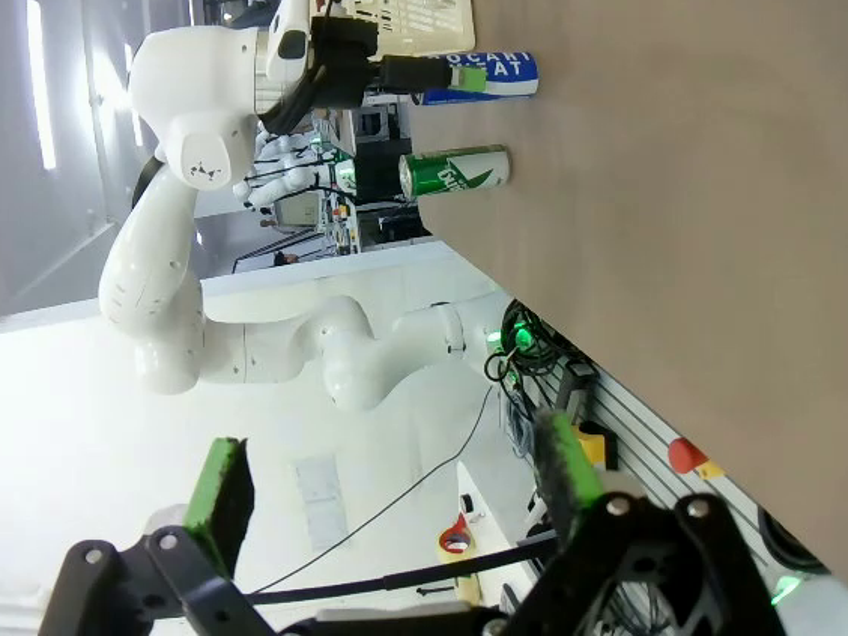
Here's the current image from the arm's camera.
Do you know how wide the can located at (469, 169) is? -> 1.9 in
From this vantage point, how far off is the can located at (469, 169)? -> 25.3 in
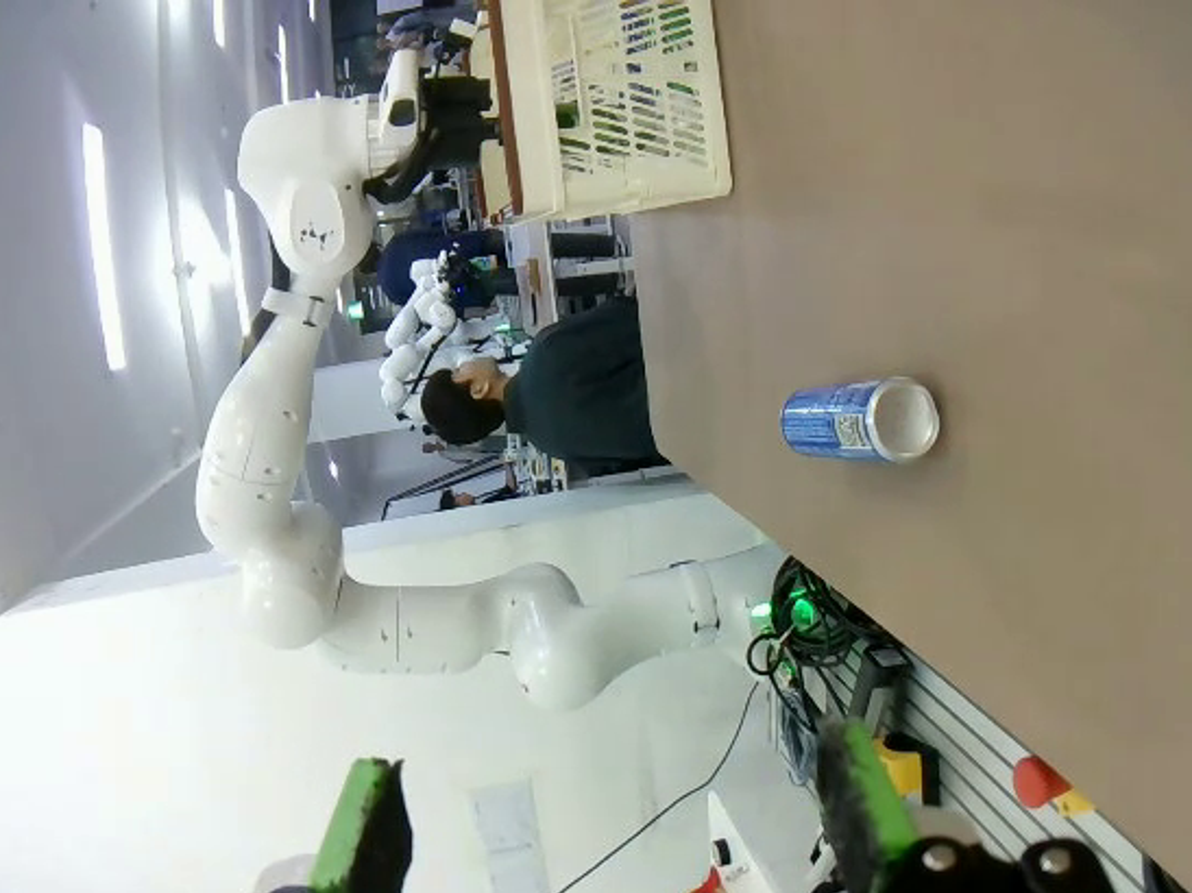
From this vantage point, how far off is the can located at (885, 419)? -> 18.3 in
